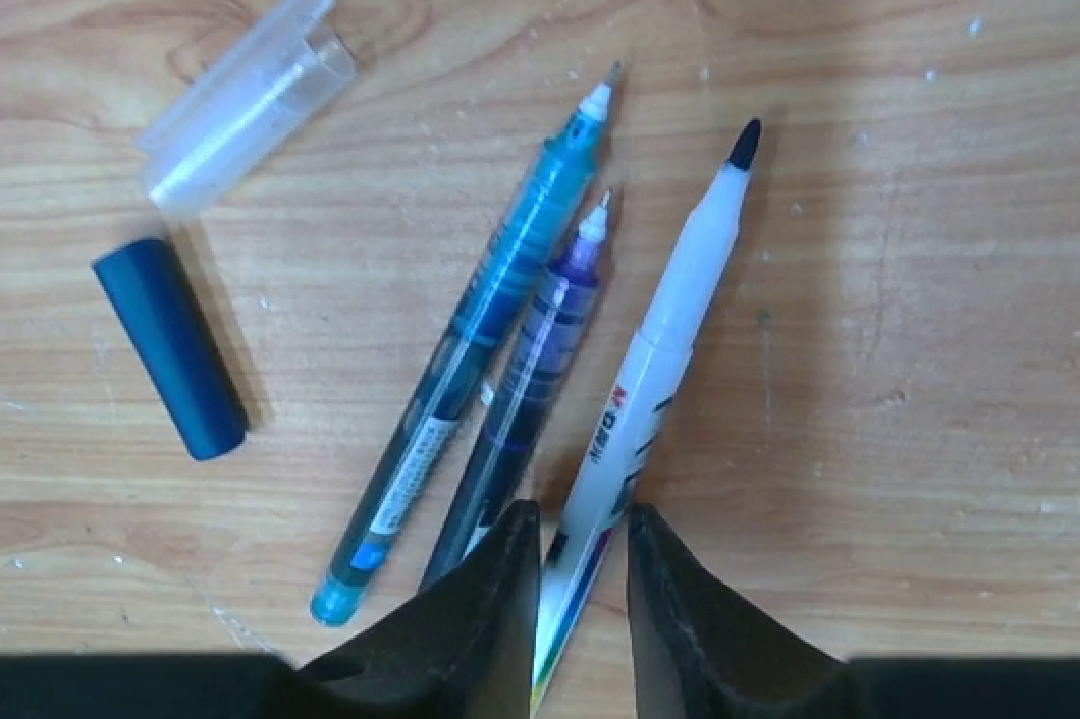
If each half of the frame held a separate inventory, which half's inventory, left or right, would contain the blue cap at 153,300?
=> left
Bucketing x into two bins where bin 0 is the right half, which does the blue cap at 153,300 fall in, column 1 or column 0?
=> column 1
